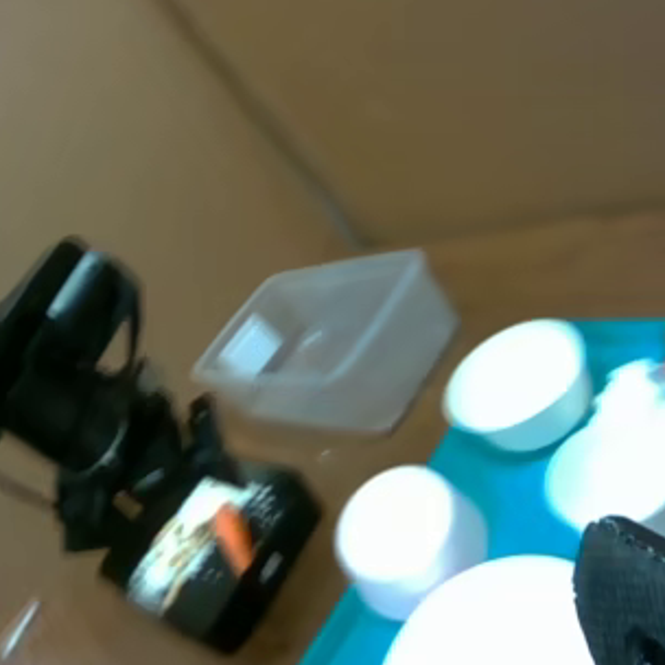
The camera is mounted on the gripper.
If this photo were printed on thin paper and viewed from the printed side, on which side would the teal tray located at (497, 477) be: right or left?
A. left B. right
B. right
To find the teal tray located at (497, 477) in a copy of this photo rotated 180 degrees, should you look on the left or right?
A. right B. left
B. left
